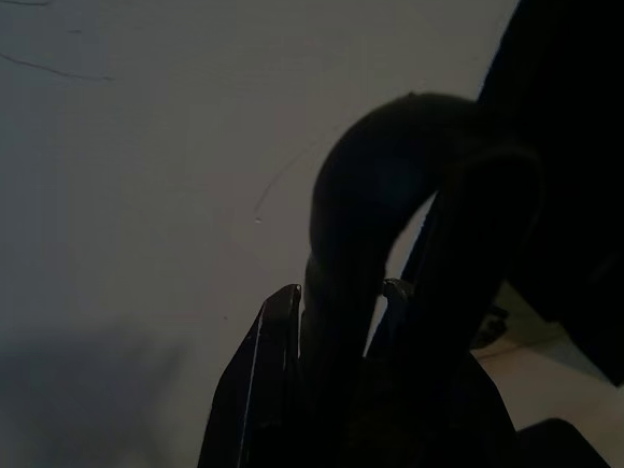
Question: Camera distance of pixel (272, 132)?
A) 21.7cm
B) 10.9cm
Answer: A)

Question: Which one's further back, pixel (3, 96) or pixel (137, 254)?
A) pixel (137, 254)
B) pixel (3, 96)
Answer: A)

Question: What's the z-distance of pixel (143, 445) from the camera?
A) 24.4cm
B) 36.5cm
Answer: B)

Question: Tell me the distance between the camera and pixel (201, 104).
A) 33.9cm
B) 19.3cm
C) 59.5cm
D) 104.4cm
Answer: B)

Question: How far away from the viewer does pixel (224, 305) sit?
A) 50.0cm
B) 28.8cm
Answer: B)

Question: Quick sanity check: pixel (76, 355) more than 20cm out from the camera?
A) No
B) Yes
Answer: B)

